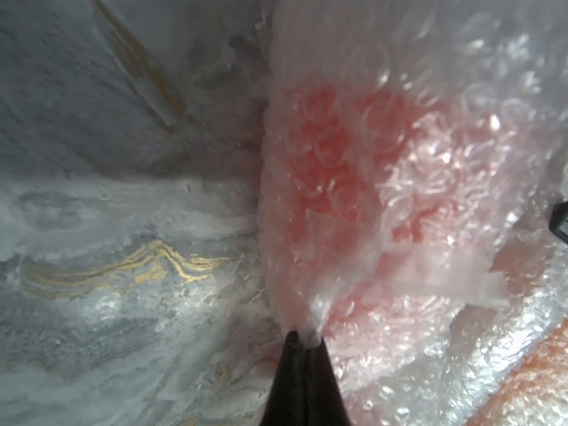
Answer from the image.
What is the depth value of the spot at (182, 75)?
It's 11.8 cm away.

Quick one: depth of the spot at (180, 95)?
Approximately 12.0 cm.

From the camera's point of view, which is nearer: the spot at (9, 391) or the spot at (149, 114)?
The spot at (149, 114), by the look of it.

